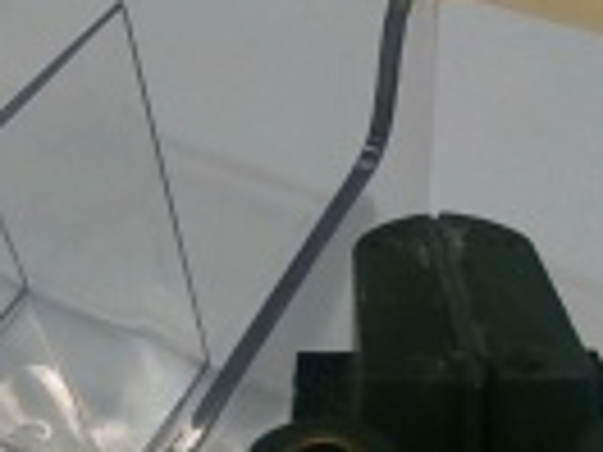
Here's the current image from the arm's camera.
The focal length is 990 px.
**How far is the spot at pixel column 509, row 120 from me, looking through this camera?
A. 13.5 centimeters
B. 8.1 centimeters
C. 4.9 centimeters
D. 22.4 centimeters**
D

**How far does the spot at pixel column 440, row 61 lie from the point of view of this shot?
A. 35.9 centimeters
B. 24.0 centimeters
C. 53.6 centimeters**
B

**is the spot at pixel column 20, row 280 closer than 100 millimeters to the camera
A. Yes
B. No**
B

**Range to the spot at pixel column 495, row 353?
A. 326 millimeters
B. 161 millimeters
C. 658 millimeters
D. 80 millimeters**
D

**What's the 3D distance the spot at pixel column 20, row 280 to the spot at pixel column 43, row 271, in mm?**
5 millimeters

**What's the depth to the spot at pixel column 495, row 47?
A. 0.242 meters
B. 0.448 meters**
A

